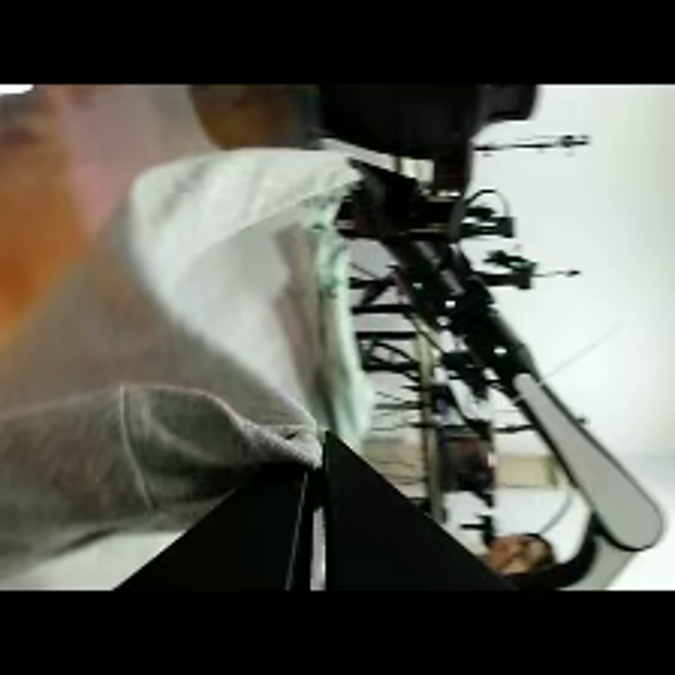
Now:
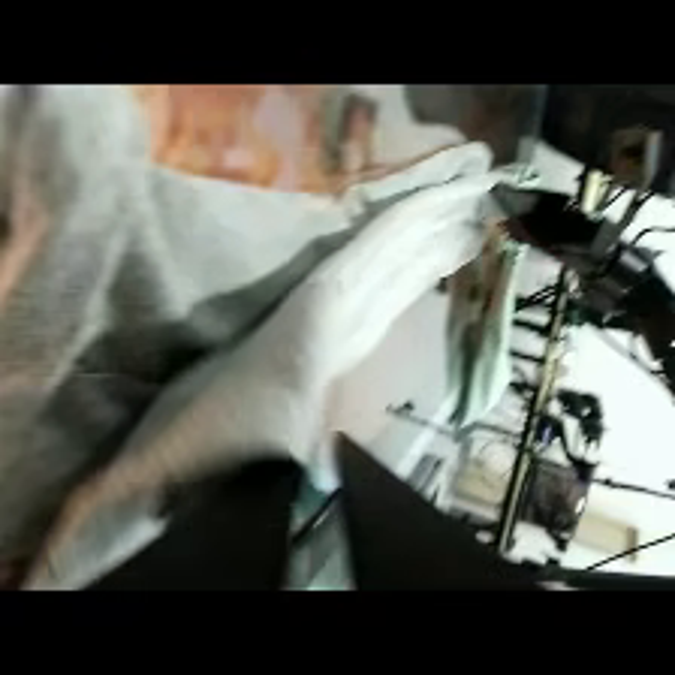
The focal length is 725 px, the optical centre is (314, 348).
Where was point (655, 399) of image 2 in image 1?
[530, 334]
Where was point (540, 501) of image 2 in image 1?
[458, 467]
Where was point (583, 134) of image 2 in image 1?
[377, 132]
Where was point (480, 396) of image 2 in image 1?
[347, 425]
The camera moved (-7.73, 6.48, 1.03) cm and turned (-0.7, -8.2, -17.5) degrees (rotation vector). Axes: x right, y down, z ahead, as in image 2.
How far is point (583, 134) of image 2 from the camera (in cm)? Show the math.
Match in image 1: (377, 132)
Lens distortion: small
Without the rotation = (377, 132) rotated by (0.7, 8.2, 17.5) degrees = (549, 162)
Disparity in x = 549 - 583 = -34 px
Pixels from centre = 549 - 314 = 235 px
Depth = (focal length × move right - pixels from centre × move ahead) / disparity = (725 × (-7.73) - 235 × 1.03) / (-34) = (-5604.25 - 242.05) / (-34) = -5846.3 / (-34) = 172.0 cm
